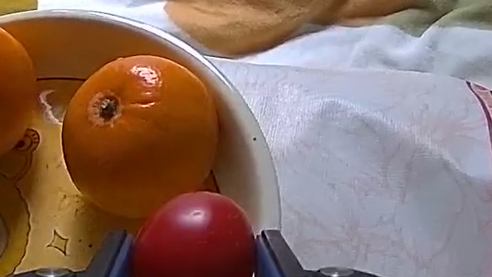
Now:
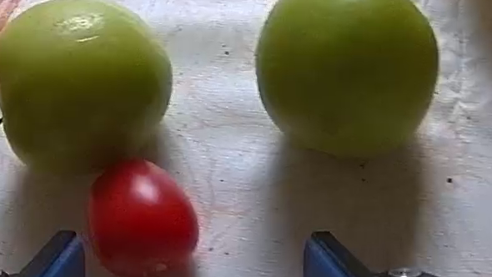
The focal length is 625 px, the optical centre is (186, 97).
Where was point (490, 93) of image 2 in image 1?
out of view
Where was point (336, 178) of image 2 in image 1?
out of view
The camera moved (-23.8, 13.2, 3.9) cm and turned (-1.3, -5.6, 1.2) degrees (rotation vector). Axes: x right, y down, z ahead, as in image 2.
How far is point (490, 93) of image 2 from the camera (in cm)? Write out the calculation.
Match in image 1: out of view, so can't triangulate
Depth ≈ 18.6 cm
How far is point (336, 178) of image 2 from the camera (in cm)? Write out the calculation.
Match in image 1: out of view, so can't triangulate
Depth ≈ 18.2 cm
